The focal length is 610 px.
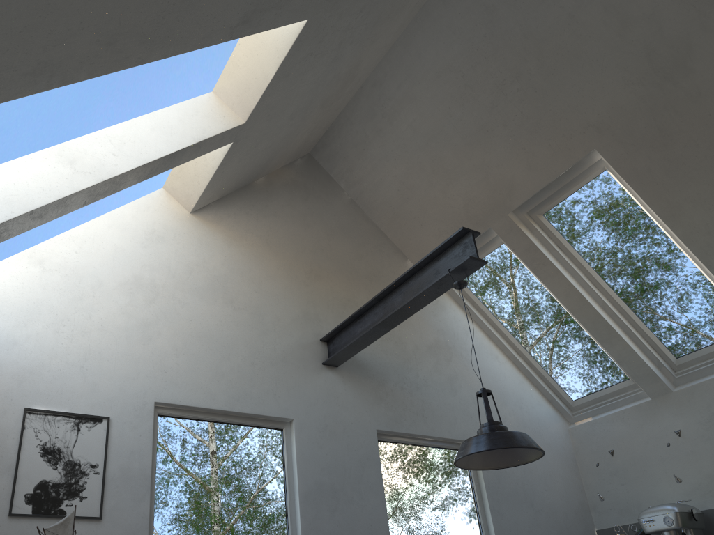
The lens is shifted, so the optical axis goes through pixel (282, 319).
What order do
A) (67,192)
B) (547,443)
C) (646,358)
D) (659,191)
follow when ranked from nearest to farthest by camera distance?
(67,192), (659,191), (646,358), (547,443)

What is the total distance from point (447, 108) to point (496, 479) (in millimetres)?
2902

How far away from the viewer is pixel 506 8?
157 inches

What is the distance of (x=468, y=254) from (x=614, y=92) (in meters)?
1.62

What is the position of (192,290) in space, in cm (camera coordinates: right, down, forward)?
(-62, -21, 428)

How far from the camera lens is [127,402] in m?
3.69

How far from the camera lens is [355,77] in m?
4.60

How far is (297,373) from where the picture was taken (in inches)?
173

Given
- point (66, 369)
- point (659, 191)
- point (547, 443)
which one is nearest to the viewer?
point (66, 369)

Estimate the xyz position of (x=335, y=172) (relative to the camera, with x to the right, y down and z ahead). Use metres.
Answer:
(0.50, -1.32, 5.48)

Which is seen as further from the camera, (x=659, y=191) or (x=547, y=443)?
(x=547, y=443)

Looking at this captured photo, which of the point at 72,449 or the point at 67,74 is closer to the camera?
the point at 67,74

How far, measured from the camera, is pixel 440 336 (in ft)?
17.3

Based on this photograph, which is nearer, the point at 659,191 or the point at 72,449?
the point at 72,449

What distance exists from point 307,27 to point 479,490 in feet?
11.7

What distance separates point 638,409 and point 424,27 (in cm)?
344

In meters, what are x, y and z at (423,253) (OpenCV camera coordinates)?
(1.27, -0.58, 5.41)

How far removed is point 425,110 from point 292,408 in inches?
98.6

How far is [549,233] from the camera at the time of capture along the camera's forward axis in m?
4.79

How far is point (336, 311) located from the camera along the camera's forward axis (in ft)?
15.8

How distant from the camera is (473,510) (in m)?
4.69

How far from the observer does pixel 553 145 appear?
14.1 feet

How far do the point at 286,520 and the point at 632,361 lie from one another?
3046 mm
